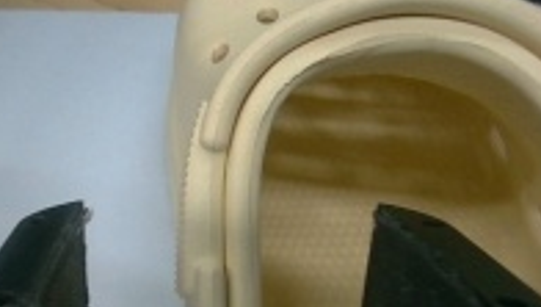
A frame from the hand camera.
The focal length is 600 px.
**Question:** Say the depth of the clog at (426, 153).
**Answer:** 8 inches

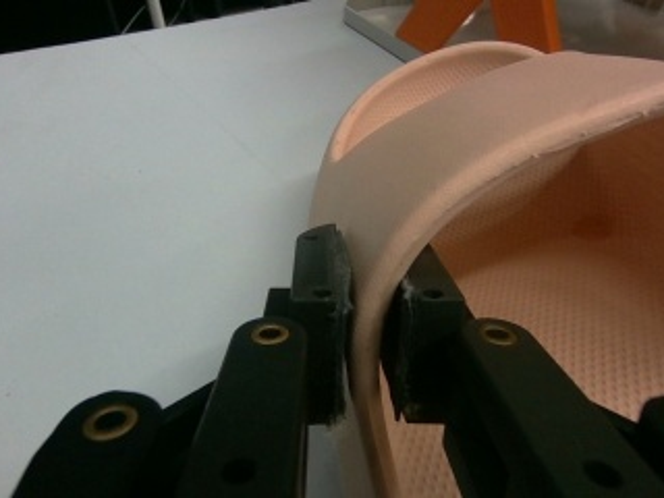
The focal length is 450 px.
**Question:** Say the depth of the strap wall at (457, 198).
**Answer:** 3 inches

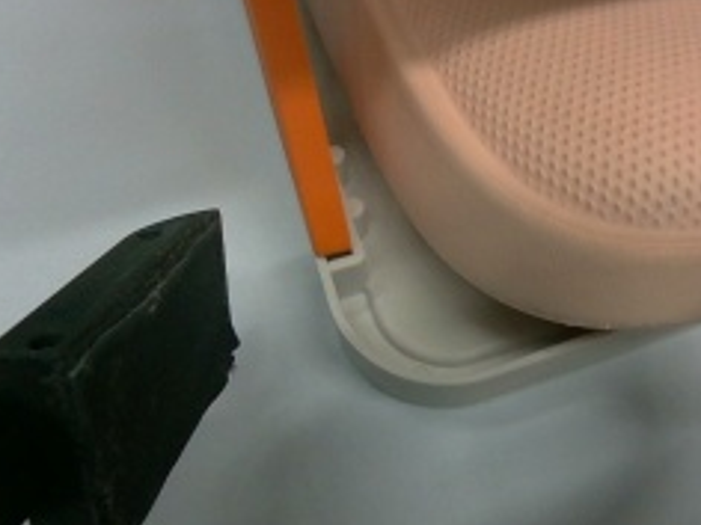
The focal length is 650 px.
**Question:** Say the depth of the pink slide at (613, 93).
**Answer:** 4 inches

